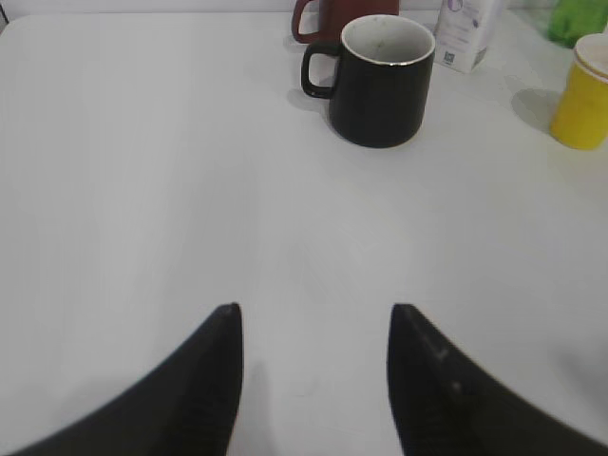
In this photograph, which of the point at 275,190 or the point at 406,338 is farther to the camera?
the point at 275,190

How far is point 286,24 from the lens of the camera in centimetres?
58.2

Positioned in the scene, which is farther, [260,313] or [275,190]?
[275,190]

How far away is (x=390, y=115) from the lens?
1.338 ft

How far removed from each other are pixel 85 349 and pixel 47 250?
0.091 metres

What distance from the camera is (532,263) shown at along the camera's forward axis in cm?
35.1

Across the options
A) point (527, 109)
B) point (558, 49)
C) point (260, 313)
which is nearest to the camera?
point (260, 313)

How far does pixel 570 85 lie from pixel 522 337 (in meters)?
0.241

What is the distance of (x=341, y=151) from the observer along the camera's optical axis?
16.88 inches

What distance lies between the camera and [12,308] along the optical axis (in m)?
0.314

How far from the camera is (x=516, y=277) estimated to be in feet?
1.119

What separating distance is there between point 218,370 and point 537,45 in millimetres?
602

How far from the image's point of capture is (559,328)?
0.315 metres

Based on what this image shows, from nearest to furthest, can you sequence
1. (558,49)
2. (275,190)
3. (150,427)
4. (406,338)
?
(150,427), (406,338), (275,190), (558,49)

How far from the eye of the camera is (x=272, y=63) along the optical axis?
524 mm

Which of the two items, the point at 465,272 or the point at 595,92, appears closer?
the point at 465,272

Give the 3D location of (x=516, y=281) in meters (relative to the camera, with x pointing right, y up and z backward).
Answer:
(0.153, -0.051, -0.339)

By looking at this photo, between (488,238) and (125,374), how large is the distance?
0.275 meters

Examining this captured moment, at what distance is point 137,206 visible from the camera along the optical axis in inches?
14.80

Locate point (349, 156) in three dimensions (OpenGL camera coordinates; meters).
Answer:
(0.040, 0.050, -0.424)

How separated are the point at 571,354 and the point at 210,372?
290 millimetres

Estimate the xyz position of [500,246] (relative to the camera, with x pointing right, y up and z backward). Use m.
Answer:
(0.150, -0.027, -0.360)

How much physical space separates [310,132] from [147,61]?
21.1 centimetres
